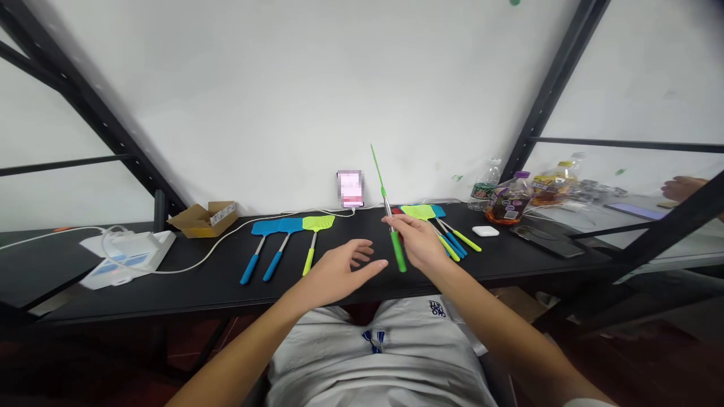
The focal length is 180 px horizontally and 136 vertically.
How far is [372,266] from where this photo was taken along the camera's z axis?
0.823 feet

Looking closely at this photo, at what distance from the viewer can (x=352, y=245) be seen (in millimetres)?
277

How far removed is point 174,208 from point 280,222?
0.359 m

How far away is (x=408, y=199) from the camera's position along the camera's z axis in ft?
2.305

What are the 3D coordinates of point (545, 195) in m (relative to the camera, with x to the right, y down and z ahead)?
(0.631, -0.042, 0.633)

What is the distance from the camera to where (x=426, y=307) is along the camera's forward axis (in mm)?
444

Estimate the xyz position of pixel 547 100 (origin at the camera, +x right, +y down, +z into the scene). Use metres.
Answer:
(0.506, -0.382, 0.503)

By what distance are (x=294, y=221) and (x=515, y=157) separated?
80.5 centimetres

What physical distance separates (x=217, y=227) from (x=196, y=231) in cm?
4.9

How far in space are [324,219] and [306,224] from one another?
0.205ft

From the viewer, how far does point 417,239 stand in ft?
0.896

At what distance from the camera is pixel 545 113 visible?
1.708 ft

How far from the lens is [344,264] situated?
0.241m

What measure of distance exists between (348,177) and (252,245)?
0.371 metres

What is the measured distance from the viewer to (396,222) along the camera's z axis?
0.303m

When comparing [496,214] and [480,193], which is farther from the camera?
[480,193]

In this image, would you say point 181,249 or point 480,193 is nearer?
point 181,249

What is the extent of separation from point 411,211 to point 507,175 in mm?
406

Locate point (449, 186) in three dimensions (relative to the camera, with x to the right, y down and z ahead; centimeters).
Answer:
(32.2, -8.8, 69.1)

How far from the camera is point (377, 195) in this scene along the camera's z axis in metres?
0.686
